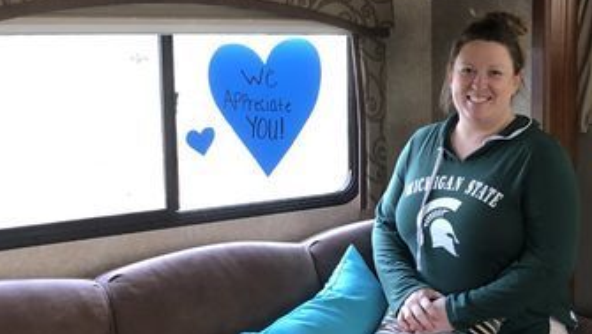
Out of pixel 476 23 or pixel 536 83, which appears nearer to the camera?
pixel 476 23

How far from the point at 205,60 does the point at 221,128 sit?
204mm

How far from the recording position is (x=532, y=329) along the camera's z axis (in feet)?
7.64

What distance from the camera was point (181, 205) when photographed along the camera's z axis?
2.77 meters

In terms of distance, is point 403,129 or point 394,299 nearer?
point 394,299

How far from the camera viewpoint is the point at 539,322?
7.67 feet

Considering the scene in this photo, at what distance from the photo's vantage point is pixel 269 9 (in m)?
2.78

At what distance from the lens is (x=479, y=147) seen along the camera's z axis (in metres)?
2.38

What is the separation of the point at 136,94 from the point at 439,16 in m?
1.10

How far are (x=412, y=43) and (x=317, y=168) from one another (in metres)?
0.55

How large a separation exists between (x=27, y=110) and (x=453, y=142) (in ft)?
3.70

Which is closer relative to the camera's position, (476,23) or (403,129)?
(476,23)

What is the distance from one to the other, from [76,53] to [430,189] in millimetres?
1024

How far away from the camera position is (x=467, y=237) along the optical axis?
2.31 m

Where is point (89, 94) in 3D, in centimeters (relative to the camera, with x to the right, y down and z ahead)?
(-56, -20, 264)

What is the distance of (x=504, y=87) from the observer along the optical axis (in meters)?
2.36

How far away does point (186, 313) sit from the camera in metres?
2.42

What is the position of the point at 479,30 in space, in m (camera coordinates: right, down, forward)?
(0.48, -0.36, 2.40)

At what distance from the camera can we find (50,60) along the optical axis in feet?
8.42

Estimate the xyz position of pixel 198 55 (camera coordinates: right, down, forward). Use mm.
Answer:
(-281, -325, 2781)

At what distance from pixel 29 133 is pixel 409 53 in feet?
4.24
